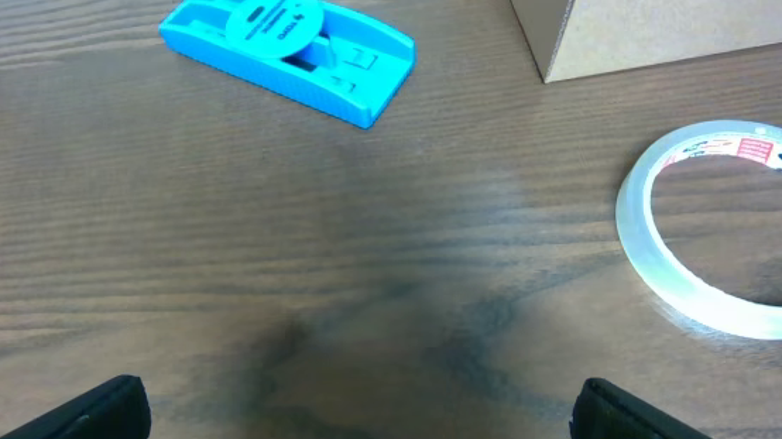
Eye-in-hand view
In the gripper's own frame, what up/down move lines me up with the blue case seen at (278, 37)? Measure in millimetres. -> In the gripper frame, the vertical correction needed to align with the blue case seen at (278, 37) is 62 mm up.
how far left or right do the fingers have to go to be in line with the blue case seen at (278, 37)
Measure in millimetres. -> 40 mm to the left to line up with the blue case seen at (278, 37).
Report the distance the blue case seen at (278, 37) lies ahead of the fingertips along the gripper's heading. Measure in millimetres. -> 187 mm along the approach axis.
